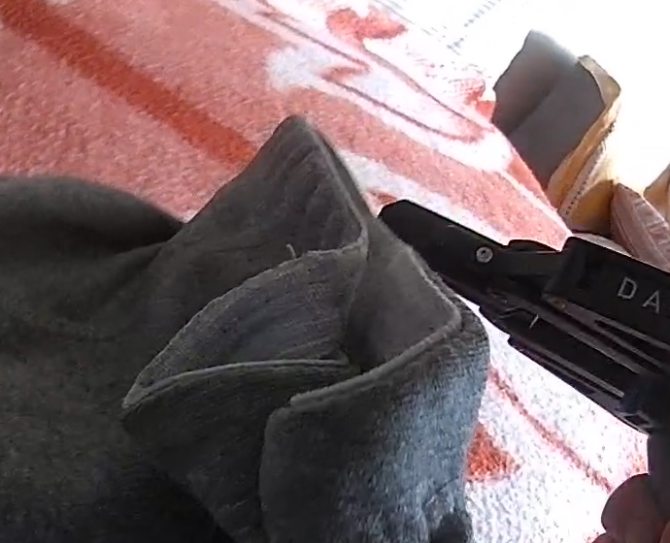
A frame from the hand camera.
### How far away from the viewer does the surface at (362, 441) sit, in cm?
Depth: 8.3 cm.

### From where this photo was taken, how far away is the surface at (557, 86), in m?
Approximately 1.156 m.

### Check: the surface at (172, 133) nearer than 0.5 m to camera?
yes

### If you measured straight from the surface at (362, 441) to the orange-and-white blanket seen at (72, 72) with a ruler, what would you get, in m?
It's about 0.342 m.

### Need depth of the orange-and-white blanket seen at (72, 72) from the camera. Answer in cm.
It's roughly 33.9 cm from the lens.

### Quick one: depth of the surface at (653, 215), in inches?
45.1 in, roughly.

